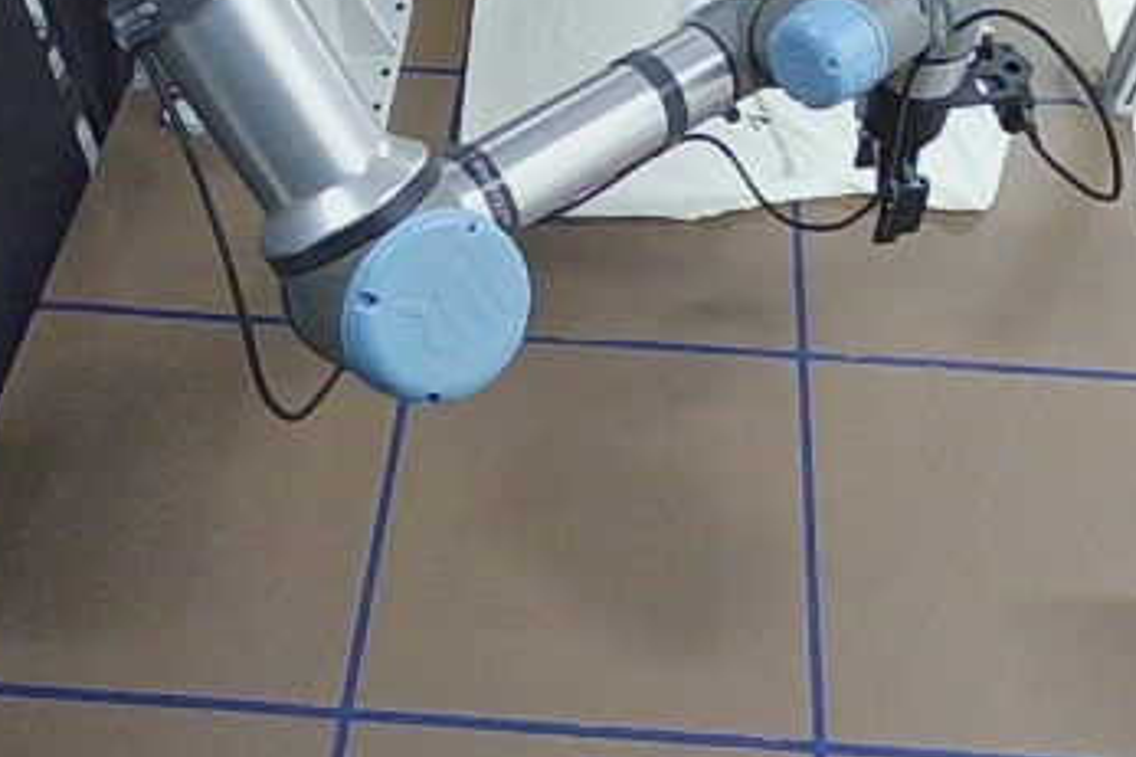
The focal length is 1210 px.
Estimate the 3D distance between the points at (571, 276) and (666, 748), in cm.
51.4
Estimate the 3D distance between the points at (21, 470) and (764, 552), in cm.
70.5
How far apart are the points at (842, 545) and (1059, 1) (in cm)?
86.5
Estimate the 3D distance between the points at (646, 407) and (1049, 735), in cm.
46.0
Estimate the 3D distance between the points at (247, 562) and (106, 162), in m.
0.56
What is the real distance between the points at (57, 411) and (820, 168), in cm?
85.0
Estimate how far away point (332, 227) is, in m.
0.67
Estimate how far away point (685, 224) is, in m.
1.33
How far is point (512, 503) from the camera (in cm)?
113.6
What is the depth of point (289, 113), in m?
0.65
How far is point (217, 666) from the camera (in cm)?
104.4
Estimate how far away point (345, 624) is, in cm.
106.4
